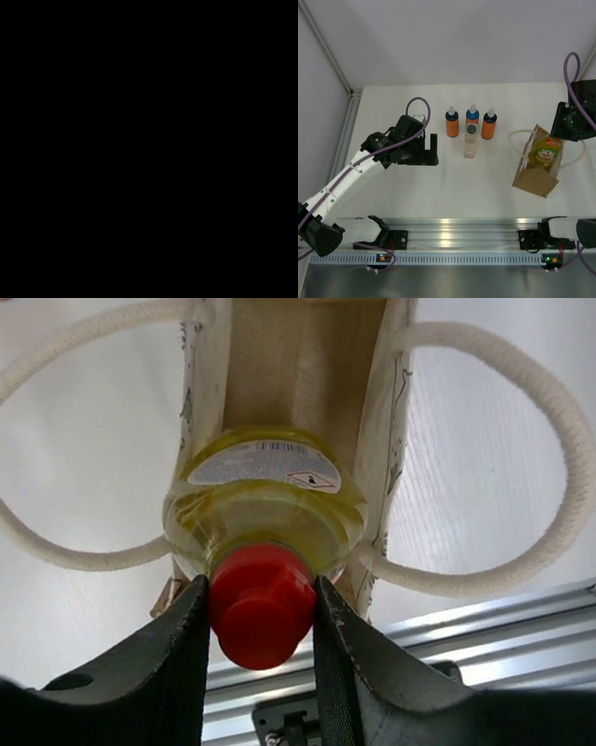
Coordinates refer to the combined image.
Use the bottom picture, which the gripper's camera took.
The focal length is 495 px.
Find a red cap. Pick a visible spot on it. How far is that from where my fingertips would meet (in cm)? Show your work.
Where the fingertips would meet: at (261, 580), depth: about 14.9 cm
Red cap: at (256, 607), depth: about 12.8 cm
Ahead = object depth - fingertip depth = 12.8 - 14.9 = -2.1 cm
Right of the fingertips: about -0.1 cm
Down from the fingertips: about 0.4 cm
Straight-line distance = sqrt(ahead^2 + right^2 + down^2) = sqrt((-2.1)^2 + (-0.1)^2 + 0.4^2) = 2.1 cm
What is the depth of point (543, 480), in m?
0.408
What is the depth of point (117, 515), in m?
0.434
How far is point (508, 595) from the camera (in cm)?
44.2
